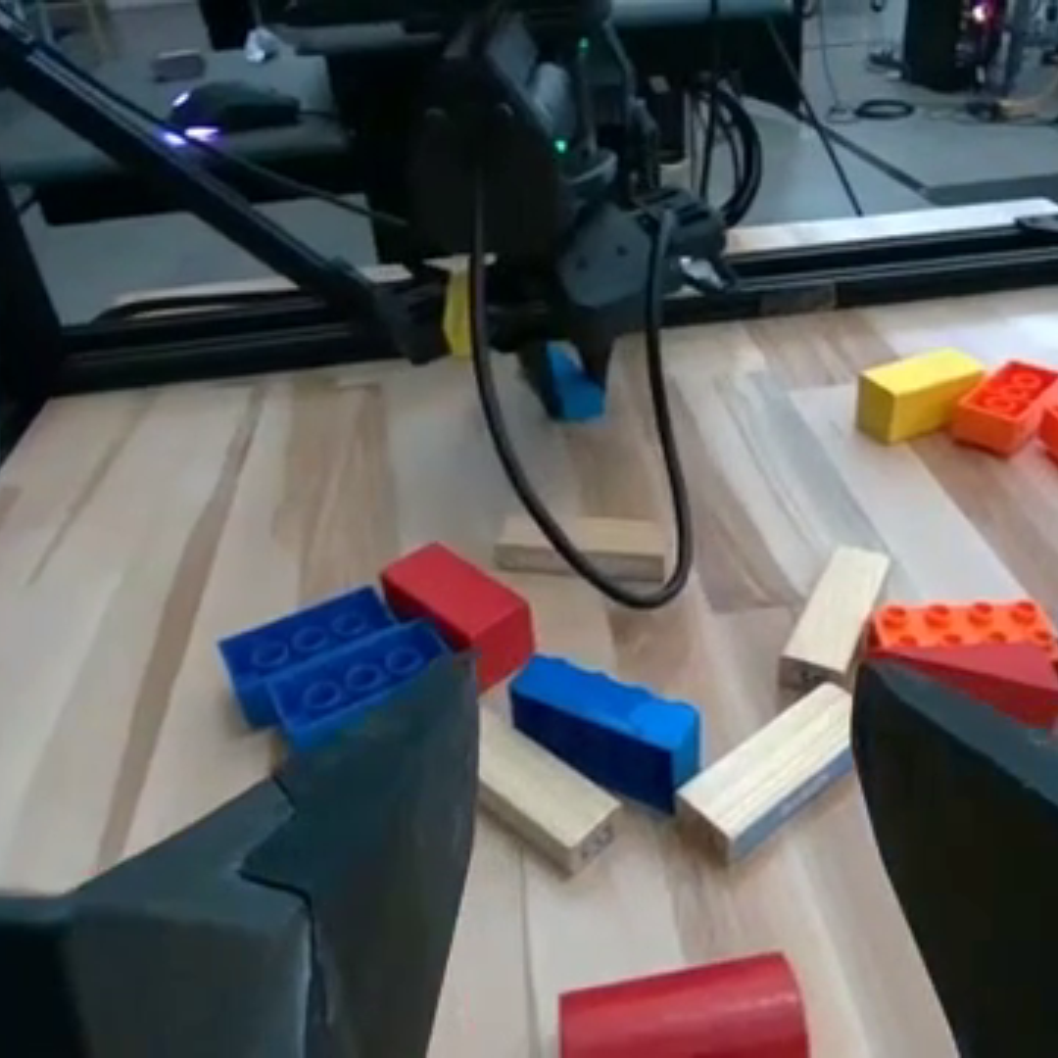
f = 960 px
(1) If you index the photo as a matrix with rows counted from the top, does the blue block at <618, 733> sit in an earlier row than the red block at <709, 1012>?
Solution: yes
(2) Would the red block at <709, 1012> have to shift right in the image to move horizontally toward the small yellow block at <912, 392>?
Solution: yes
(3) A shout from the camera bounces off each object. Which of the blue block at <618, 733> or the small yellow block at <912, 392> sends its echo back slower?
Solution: the small yellow block
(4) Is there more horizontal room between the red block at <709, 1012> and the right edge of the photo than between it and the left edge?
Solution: no
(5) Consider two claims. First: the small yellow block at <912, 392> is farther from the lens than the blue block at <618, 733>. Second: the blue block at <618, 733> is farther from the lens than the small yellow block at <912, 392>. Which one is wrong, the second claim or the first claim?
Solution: the second claim
